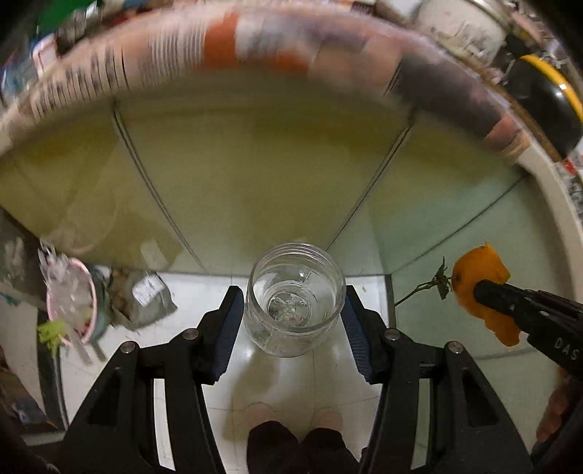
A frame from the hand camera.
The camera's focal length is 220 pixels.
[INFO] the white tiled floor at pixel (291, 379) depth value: 63 cm
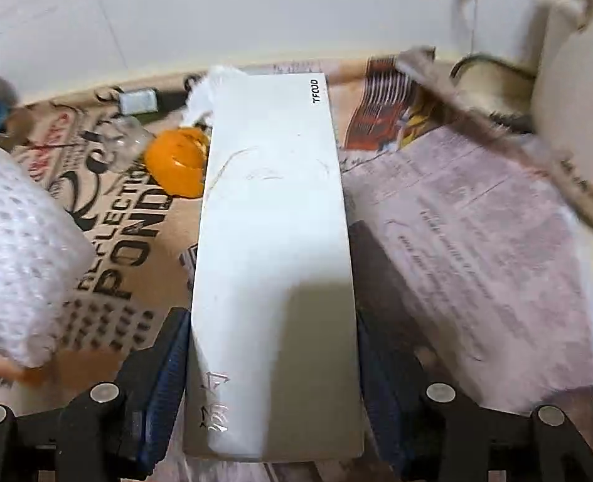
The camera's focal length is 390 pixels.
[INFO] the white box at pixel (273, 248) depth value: 12 cm
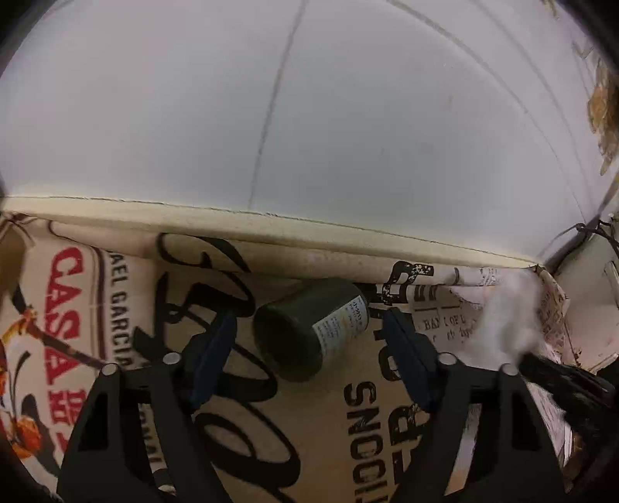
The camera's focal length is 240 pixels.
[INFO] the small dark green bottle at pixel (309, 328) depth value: 9 cm
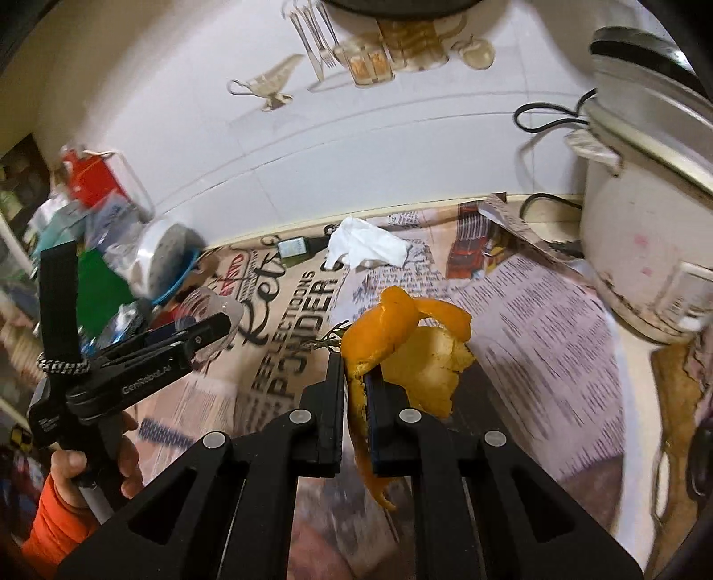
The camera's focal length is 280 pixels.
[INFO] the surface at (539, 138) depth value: 26 cm
